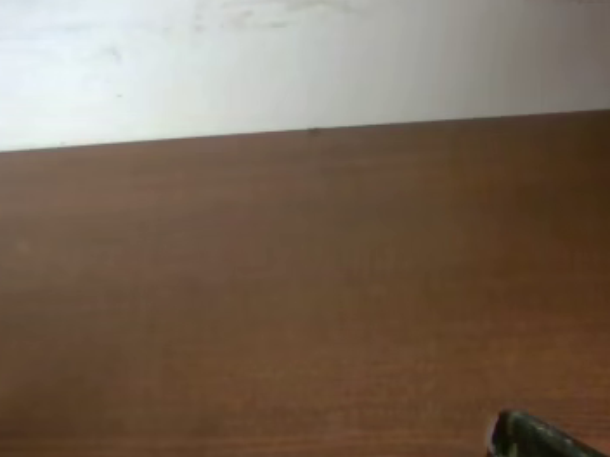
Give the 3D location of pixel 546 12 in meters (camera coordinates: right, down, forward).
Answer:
(0.243, -0.221, 0.616)

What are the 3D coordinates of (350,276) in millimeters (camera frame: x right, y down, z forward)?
(31, 34, 412)

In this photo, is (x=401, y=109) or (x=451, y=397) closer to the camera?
(x=451, y=397)

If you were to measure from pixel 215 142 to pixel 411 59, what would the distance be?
225mm

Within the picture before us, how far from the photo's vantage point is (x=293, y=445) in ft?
0.952

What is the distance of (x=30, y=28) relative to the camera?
1.731 ft

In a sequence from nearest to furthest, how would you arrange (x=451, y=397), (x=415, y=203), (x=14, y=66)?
1. (x=451, y=397)
2. (x=415, y=203)
3. (x=14, y=66)

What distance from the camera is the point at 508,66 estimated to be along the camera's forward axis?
2.101 feet

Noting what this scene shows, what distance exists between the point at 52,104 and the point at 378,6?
35.4 cm

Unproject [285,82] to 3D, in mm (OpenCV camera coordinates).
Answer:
(-23, -157, 605)

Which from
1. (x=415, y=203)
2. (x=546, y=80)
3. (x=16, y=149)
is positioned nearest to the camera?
(x=415, y=203)

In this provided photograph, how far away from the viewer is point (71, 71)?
55.8 centimetres

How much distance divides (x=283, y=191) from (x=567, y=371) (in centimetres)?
26.7

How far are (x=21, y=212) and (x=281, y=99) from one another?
0.968 feet

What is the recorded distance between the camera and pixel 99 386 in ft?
1.032

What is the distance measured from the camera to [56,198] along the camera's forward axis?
19.70 inches

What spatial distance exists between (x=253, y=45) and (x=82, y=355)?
0.372 meters

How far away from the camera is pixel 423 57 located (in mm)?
619

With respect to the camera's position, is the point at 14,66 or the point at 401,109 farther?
the point at 401,109

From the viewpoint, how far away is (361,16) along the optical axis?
583 mm

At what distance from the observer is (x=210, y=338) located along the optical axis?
1.156ft

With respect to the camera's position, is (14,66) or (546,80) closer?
(14,66)

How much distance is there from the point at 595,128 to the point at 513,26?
138 millimetres
